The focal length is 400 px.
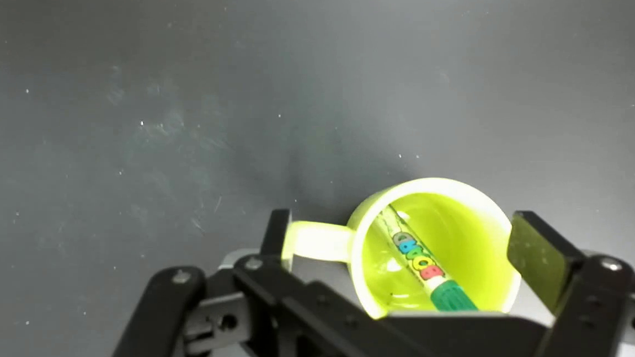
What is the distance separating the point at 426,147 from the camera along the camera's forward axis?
304 millimetres

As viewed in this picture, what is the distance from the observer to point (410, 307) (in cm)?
28.5

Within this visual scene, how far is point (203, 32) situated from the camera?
0.310 m

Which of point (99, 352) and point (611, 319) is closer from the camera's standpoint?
point (611, 319)

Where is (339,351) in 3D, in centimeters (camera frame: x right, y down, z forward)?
(0.4, 3.3, 7.8)

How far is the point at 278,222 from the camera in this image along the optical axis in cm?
14.3

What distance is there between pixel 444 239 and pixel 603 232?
12.9cm

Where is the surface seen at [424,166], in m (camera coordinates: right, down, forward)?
(0.081, -0.009, 0.304)

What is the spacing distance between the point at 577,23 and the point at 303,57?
214 millimetres

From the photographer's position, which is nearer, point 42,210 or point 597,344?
point 597,344

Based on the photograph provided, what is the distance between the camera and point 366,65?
30.8 cm

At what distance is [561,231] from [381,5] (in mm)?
220

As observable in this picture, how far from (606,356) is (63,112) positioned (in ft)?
1.139

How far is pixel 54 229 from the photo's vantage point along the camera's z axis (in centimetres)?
30.2

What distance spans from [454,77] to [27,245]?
0.341 meters

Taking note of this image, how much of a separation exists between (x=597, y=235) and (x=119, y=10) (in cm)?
40.1

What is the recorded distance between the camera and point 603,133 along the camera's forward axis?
30.5 centimetres

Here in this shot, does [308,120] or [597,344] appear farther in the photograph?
[308,120]

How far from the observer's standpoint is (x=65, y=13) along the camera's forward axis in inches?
12.29

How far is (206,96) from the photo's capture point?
0.307 m

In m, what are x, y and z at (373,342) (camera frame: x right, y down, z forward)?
(0.011, 0.031, 0.077)
